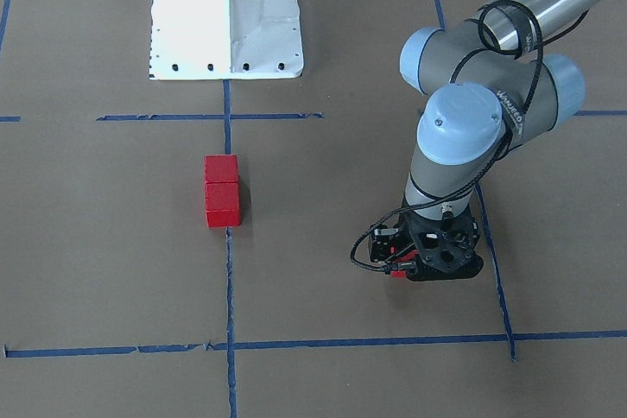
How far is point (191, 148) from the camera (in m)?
0.968
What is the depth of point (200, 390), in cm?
81.2
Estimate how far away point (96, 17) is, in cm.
107.5
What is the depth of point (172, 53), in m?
1.027
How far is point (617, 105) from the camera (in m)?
1.049
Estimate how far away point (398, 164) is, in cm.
97.2
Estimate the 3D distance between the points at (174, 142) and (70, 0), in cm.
37.2
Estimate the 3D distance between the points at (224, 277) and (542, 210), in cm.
51.7
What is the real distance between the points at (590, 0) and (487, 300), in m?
0.412
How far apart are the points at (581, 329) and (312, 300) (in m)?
0.395
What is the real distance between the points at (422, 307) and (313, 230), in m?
0.201
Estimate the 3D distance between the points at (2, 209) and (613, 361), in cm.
92.7
